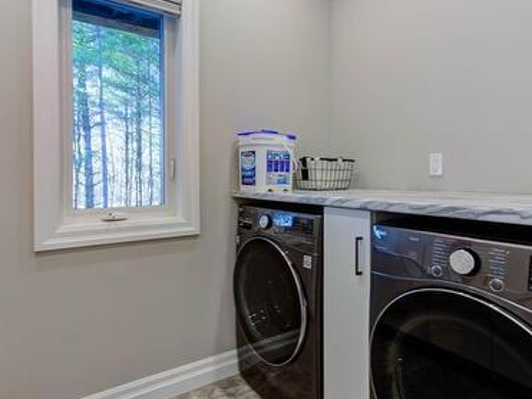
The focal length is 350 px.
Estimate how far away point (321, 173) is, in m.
1.895
